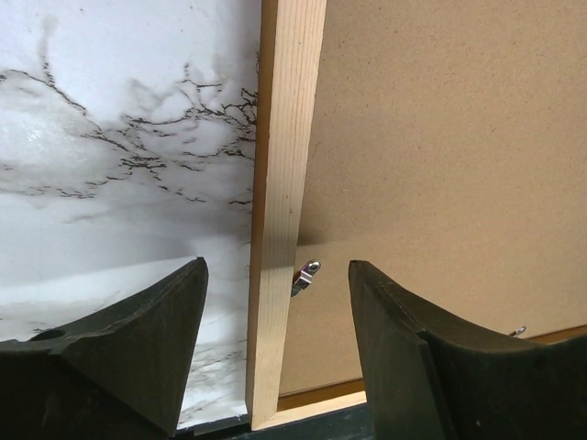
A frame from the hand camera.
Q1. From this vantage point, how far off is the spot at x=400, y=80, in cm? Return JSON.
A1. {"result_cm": 14.2}

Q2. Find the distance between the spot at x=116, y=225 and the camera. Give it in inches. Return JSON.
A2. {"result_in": 5.6}

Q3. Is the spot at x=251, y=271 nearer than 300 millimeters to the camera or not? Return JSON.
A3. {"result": true}

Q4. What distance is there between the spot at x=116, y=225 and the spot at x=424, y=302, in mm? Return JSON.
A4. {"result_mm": 117}

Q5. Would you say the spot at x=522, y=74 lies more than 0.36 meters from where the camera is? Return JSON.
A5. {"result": false}

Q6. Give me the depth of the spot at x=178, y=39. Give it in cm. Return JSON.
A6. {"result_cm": 11.5}

